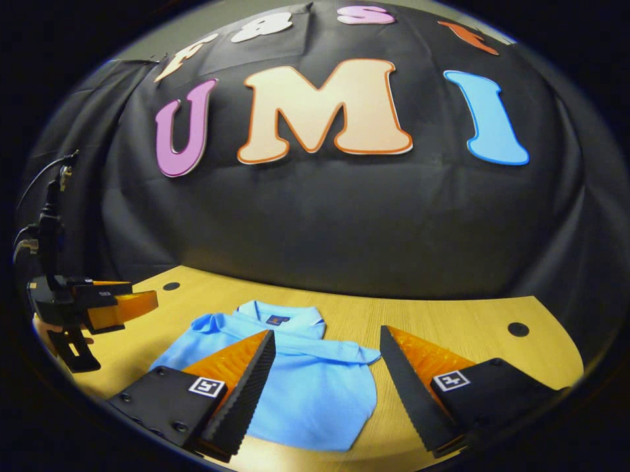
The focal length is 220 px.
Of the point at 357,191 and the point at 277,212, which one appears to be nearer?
the point at 357,191

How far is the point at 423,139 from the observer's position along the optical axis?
0.326 metres

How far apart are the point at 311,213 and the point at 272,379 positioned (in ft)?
1.145

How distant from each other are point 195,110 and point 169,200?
0.305 m

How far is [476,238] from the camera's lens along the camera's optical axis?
0.337 meters

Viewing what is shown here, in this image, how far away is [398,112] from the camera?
328mm

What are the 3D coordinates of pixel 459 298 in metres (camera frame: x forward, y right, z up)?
(0.387, 0.337, -0.166)

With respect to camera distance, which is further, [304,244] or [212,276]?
[212,276]

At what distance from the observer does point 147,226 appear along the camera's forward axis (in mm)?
583

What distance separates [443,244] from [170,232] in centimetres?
74.8

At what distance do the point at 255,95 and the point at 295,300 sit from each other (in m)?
0.562

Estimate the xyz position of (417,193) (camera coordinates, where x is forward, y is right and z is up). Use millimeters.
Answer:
(354, 192, 94)

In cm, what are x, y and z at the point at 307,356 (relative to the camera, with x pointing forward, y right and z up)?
(27.2, -1.5, -21.0)

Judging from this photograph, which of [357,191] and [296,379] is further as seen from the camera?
[357,191]

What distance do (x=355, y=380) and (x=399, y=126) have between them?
0.497m

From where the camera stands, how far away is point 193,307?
0.407 metres

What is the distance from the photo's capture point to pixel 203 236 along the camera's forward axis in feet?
1.714

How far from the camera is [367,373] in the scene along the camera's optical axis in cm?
22.8

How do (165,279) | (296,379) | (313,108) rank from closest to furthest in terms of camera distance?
1. (296,379)
2. (313,108)
3. (165,279)

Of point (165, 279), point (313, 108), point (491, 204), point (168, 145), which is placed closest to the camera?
point (491, 204)

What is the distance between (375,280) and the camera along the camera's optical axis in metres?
0.435

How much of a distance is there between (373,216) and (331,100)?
296 mm

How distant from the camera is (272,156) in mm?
408
